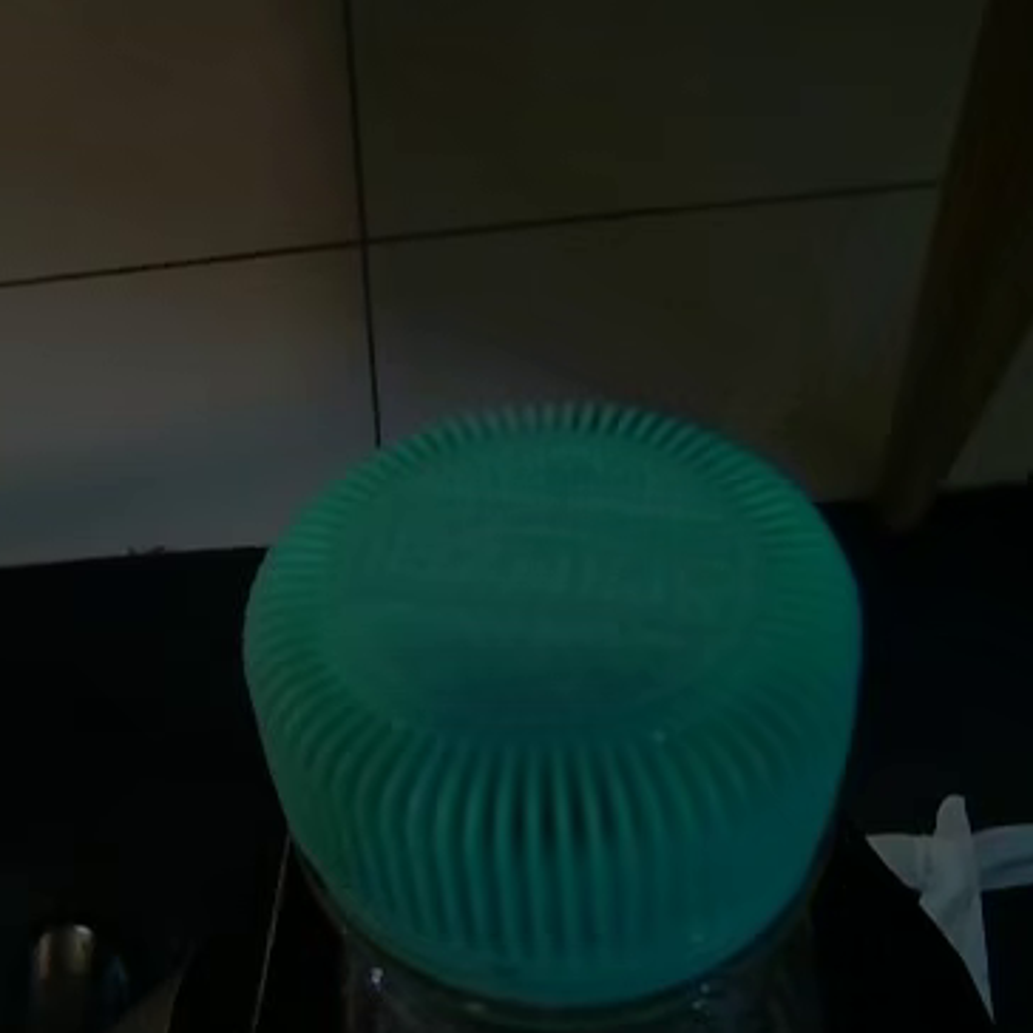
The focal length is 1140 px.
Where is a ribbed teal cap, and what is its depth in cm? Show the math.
Pixel: (554, 645)
Endpoints: (551, 407), (551, 1006)
Apparent size = 1006 - 407 = 599 px
True size: about 3.7 cm
Distance = focal length * true size / apparent size = 1140 * 3.7 / 599 = 7.0 cm
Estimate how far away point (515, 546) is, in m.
0.07
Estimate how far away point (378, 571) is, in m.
0.07
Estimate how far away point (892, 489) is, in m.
0.56
